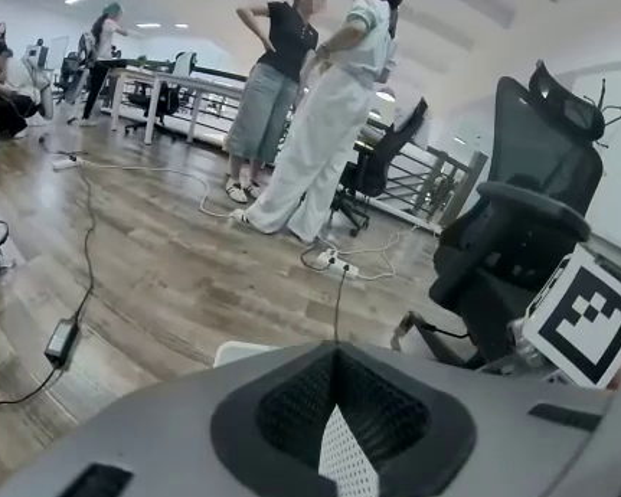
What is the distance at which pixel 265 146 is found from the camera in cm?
136.3

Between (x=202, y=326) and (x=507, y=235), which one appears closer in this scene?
(x=507, y=235)

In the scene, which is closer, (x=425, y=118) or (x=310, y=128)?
(x=310, y=128)

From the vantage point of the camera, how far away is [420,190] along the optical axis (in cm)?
289.6

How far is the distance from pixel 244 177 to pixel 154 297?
116.2 centimetres

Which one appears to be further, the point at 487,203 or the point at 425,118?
the point at 425,118

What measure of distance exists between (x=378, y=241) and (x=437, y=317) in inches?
32.59

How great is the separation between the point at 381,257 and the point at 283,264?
2.514ft

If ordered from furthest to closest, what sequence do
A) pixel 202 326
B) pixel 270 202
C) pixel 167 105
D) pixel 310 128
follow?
1. pixel 167 105
2. pixel 270 202
3. pixel 310 128
4. pixel 202 326

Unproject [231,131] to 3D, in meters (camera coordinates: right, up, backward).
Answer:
(-0.519, 0.733, -1.254)

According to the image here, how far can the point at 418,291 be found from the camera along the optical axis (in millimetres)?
1206

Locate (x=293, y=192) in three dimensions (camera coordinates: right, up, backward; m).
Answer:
(-0.092, 0.289, -1.103)

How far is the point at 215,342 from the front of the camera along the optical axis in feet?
1.91

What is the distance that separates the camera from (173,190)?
126.8cm

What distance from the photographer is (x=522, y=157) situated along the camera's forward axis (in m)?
0.43

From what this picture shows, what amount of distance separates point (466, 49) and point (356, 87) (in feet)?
15.04

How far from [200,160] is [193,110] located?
99.7 cm

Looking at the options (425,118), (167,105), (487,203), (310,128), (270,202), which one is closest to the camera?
(487,203)

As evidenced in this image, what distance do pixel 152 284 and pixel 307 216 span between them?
83.1cm

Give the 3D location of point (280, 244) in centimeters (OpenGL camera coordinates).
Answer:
(-16.2, 2.2, -116.5)

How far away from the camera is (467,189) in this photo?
2361 millimetres

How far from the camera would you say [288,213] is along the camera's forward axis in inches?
46.14

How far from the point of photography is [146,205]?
1024mm
